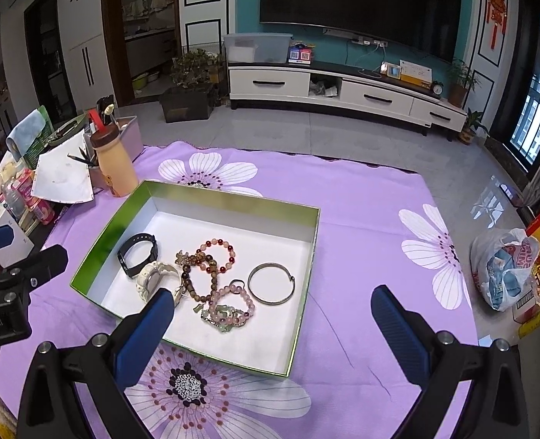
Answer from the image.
1. Which is the far one, the spot at pixel column 461, row 140 or the spot at pixel column 178, row 341?
(1) the spot at pixel column 178, row 341
(2) the spot at pixel column 461, row 140
2
2. Which is the far one, the spot at pixel column 207, row 139 or the spot at pixel column 410, row 194?
(1) the spot at pixel column 207, row 139
(2) the spot at pixel column 410, row 194
1
3. Which is the far one, the spot at pixel column 364, row 299 or the spot at pixel column 419, row 126?
(1) the spot at pixel column 419, row 126
(2) the spot at pixel column 364, row 299
1
4. How much distance separates the camera from the spot at pixel column 244, row 277?
(1) 307 millimetres
(2) 635 millimetres
(3) 1314 millimetres
1
5. How much is the distance from the spot at pixel column 244, row 277 to the spot at pixel column 461, row 140?
(1) 1126 millimetres
(2) 2465 millimetres
2
